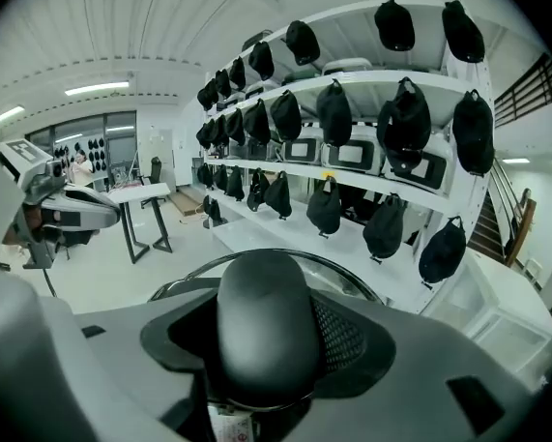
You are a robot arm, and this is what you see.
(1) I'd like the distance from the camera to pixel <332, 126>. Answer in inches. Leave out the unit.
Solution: 18.9
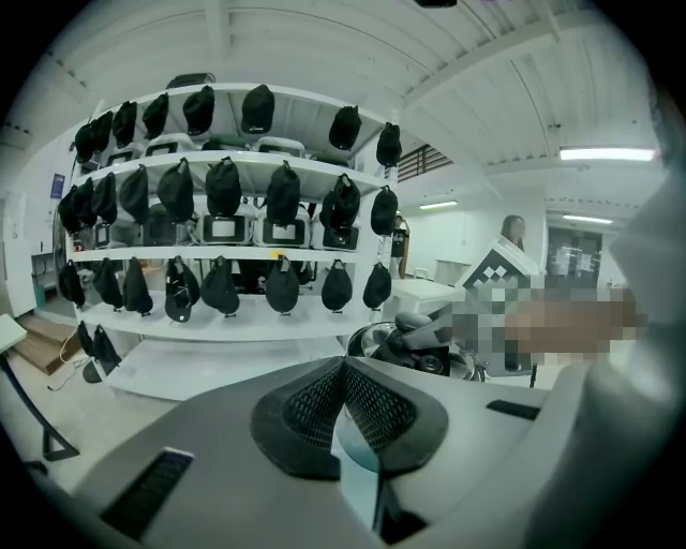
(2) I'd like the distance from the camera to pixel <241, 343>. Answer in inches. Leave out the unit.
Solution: 48.7
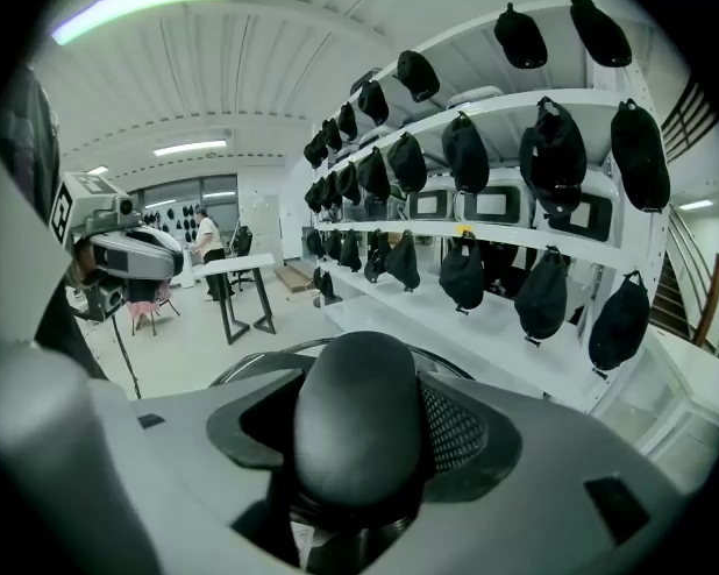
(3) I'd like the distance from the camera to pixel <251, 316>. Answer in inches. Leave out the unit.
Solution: 78.9
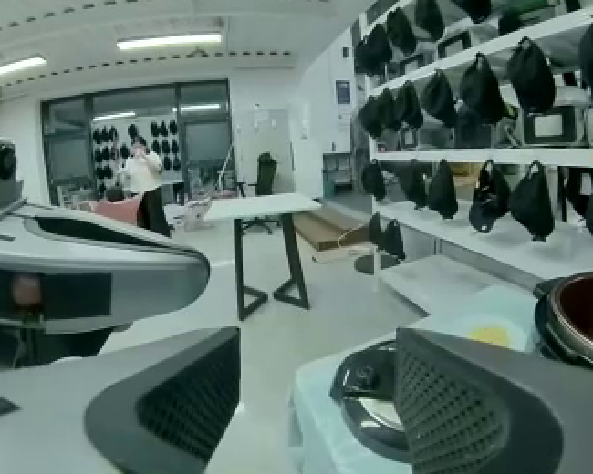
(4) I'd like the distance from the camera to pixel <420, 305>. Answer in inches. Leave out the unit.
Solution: 61.8
